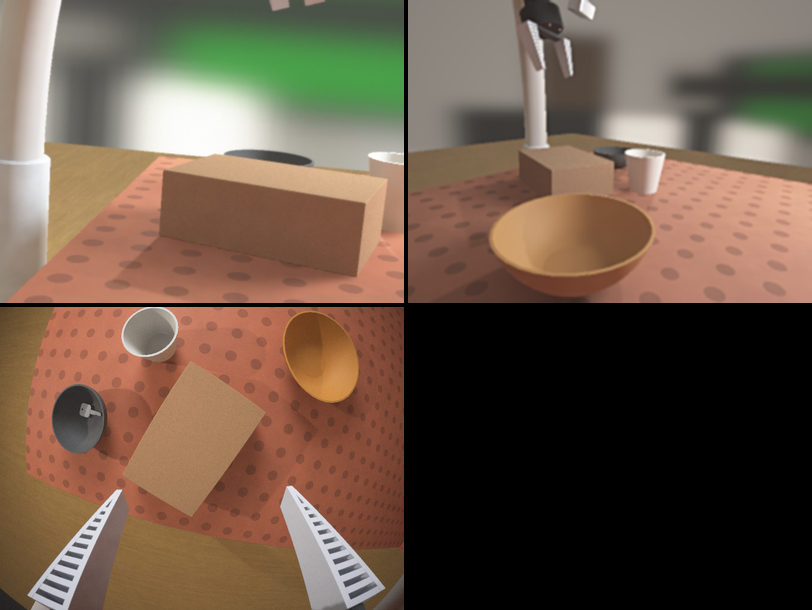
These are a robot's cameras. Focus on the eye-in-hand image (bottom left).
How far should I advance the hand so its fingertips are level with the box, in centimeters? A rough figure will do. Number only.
16
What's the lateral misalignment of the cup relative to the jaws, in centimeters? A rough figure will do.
left 9
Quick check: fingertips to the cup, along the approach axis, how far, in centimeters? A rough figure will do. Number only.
27
